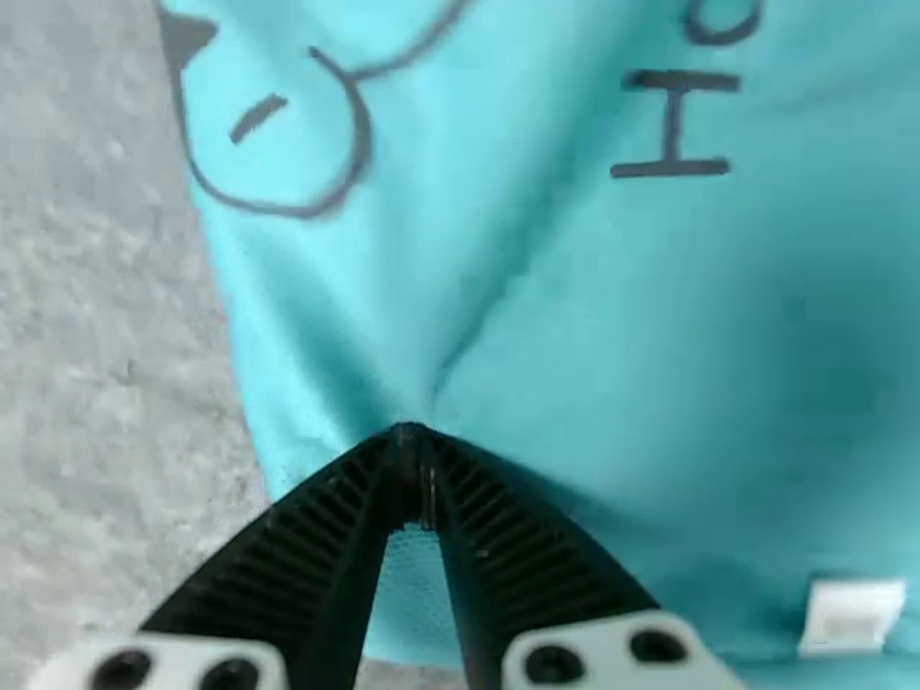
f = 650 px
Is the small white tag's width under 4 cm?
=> Yes
